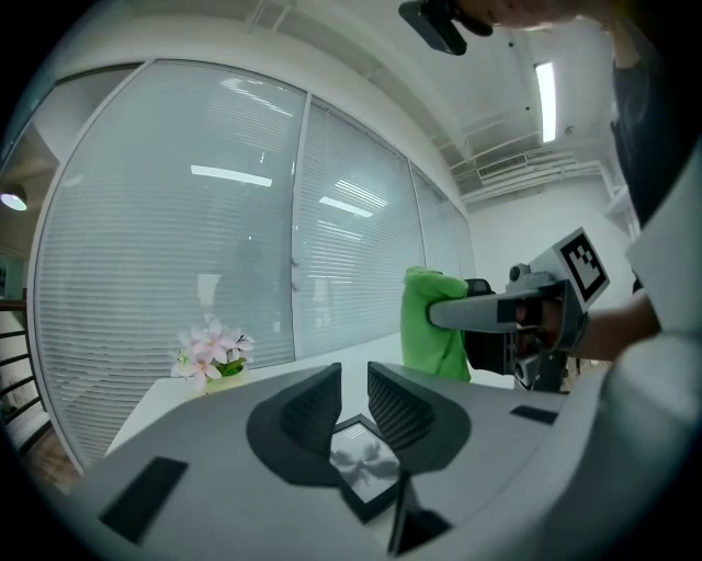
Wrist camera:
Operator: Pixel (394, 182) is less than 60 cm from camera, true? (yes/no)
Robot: no
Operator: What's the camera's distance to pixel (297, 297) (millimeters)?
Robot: I'd estimate 600 mm.
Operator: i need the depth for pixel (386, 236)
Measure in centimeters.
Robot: It's 96.2 cm away.
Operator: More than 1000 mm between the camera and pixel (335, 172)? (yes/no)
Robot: no
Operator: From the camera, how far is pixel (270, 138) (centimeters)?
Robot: Estimated at 56.7 cm.
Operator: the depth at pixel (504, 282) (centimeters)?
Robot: That's 201.6 cm.
